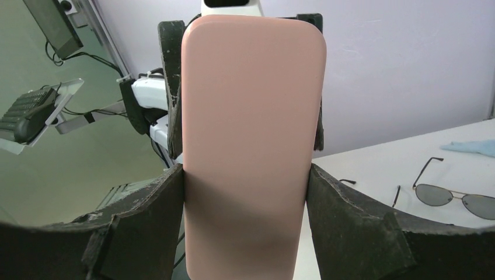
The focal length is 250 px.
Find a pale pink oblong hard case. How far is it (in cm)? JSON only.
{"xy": [255, 56], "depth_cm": 10.9}
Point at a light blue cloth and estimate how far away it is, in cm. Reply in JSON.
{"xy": [477, 147], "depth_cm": 60.1}
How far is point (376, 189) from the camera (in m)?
0.580
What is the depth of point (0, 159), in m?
1.181
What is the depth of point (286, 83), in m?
0.111
